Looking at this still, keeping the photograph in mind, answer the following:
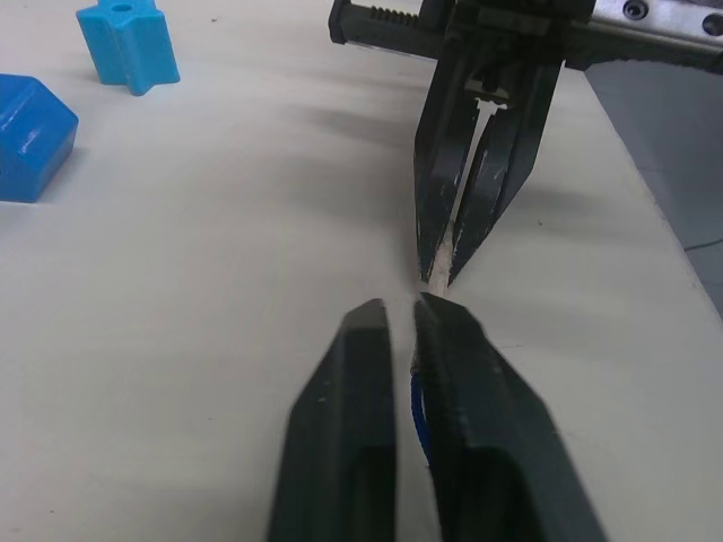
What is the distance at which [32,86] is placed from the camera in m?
0.144

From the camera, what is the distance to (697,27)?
4.35 inches

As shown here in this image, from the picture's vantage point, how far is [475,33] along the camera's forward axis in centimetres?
12.3

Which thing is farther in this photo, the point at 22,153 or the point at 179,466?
the point at 22,153

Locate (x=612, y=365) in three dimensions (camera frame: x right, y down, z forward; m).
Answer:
(0.069, 0.026, 0.120)

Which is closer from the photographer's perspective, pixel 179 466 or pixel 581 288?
pixel 179 466

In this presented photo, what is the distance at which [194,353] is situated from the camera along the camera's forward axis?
11.5 centimetres

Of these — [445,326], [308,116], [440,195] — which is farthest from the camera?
[308,116]

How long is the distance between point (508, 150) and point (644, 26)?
44 millimetres

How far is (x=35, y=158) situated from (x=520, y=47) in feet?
0.499

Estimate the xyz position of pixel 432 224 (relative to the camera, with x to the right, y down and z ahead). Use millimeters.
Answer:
(20, -13, 125)

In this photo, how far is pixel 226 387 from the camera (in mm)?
109

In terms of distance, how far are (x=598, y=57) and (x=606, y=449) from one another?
0.341 ft

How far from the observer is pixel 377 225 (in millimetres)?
145

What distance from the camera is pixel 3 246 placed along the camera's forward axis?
0.136 meters

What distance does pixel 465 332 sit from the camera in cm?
7.6

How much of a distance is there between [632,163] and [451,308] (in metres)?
0.153

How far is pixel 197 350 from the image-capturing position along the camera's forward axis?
0.115 meters

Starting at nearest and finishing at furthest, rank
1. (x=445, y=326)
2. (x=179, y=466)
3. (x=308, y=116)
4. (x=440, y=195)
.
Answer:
(x=445, y=326) < (x=179, y=466) < (x=440, y=195) < (x=308, y=116)

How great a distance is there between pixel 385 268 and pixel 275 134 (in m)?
0.083

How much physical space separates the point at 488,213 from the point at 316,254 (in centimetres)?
5.2

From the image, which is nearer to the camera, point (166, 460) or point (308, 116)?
point (166, 460)

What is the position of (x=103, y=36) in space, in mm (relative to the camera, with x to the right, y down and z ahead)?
(-110, -99, 185)
